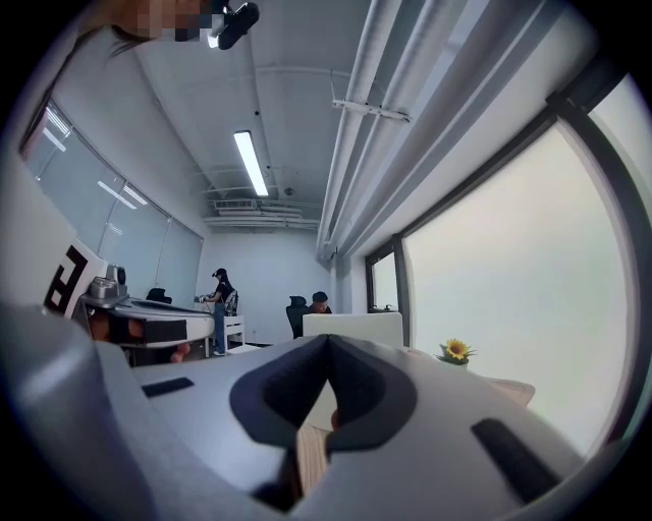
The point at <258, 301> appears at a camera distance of 10 ft.
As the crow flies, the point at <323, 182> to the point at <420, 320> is 9 ft.
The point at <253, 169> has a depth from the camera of 6 ft.
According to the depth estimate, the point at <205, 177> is 9 ft from the camera.
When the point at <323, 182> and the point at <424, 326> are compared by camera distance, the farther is the point at <323, 182>.
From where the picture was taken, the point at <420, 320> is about 4 ft away.
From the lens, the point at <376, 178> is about 4 ft away.
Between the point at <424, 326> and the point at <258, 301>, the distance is 10 ft.
